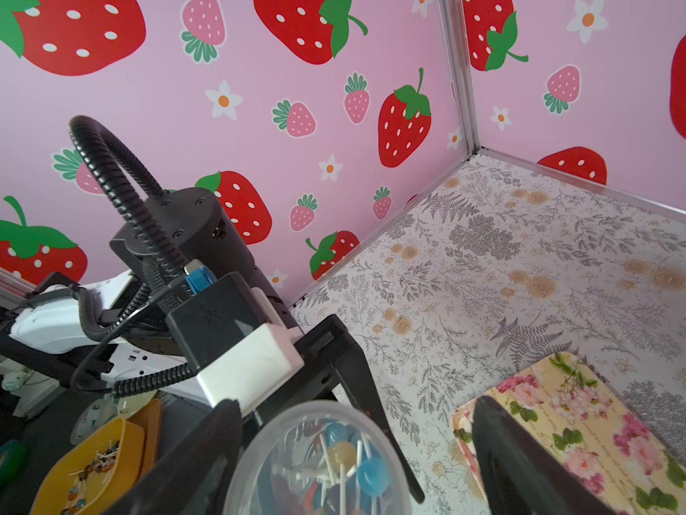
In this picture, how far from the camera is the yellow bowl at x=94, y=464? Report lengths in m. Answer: Roughly 0.733 m
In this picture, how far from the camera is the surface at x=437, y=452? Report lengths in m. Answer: Roughly 0.444 m
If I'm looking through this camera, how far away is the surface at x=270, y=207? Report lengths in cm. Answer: Roughly 69.4 cm
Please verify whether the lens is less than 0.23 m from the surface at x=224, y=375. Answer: Yep
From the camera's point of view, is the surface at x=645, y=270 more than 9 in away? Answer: Yep
